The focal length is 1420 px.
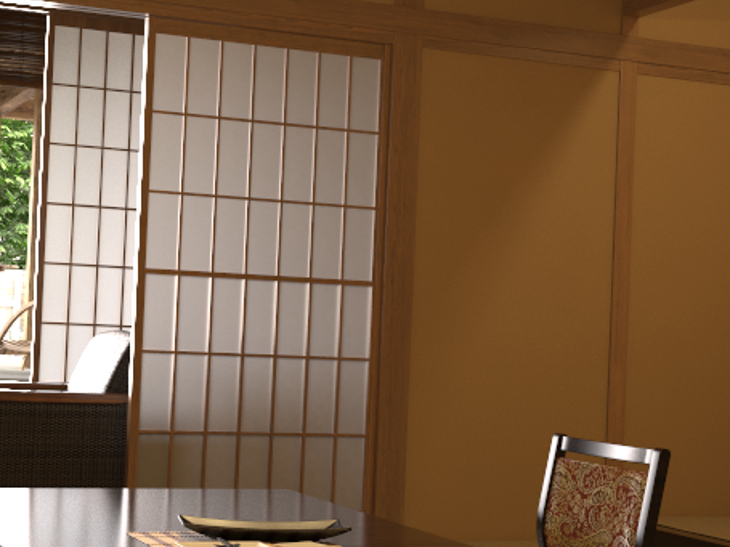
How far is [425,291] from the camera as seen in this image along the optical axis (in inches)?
222

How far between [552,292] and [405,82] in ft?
3.48

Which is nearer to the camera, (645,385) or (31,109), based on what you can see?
(645,385)

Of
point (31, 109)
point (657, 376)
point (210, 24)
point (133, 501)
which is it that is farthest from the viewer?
point (31, 109)

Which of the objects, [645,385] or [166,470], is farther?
[166,470]

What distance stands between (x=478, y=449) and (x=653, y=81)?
1.73 m

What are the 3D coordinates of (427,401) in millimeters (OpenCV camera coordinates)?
(242, 505, 5636)

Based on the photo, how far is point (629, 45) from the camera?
19.9 feet

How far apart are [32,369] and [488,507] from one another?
2290mm

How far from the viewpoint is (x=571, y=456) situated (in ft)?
19.4

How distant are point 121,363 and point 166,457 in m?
2.47

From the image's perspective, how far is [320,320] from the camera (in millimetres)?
9178

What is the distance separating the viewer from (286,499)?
12.2 feet

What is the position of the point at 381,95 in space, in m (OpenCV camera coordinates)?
(0.06, -0.70, 5.61)

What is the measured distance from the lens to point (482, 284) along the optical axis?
5754 millimetres

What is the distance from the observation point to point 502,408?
579 cm

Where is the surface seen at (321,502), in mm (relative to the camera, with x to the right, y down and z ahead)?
(-113, 595, 3687)

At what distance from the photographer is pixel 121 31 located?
270 inches

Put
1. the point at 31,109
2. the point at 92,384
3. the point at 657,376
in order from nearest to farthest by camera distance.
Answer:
the point at 92,384 < the point at 657,376 < the point at 31,109

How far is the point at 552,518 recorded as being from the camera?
3.97m

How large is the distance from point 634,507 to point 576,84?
8.79ft

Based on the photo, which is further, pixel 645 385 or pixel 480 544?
pixel 645 385

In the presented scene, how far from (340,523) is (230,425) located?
4.99m
